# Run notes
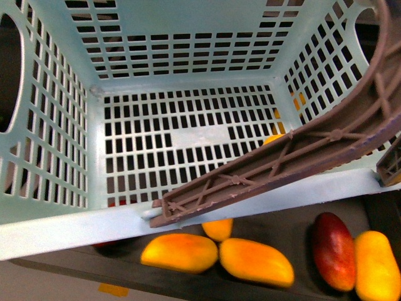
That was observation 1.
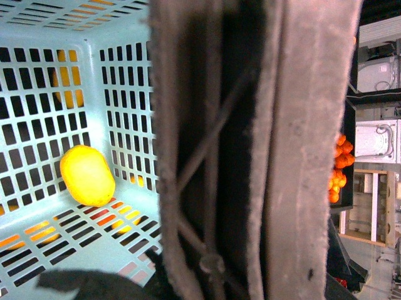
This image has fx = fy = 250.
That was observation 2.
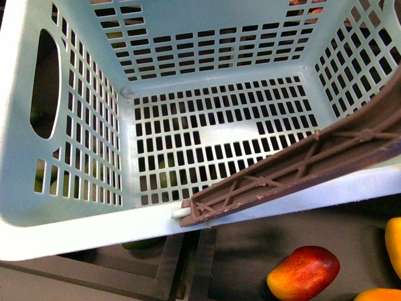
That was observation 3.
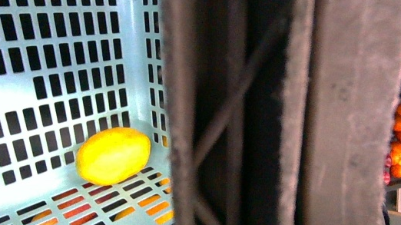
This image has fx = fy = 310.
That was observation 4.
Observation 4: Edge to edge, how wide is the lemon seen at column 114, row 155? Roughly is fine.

About 8 centimeters.

